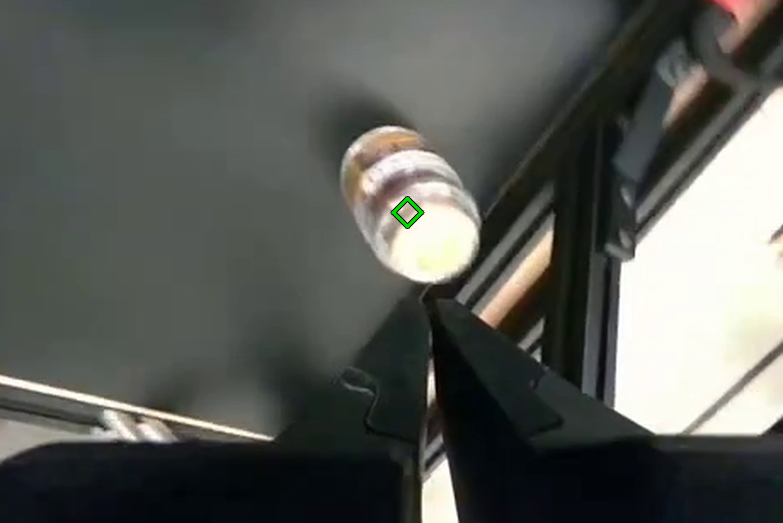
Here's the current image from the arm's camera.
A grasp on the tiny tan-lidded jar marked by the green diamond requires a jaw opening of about 4.2 cm.
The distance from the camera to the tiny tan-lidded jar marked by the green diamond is 18.8 cm.
